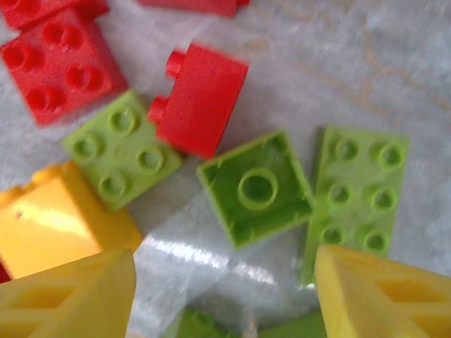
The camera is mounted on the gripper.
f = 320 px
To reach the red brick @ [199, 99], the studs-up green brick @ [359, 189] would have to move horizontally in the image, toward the left.
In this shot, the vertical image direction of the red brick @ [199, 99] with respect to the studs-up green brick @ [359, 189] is up.
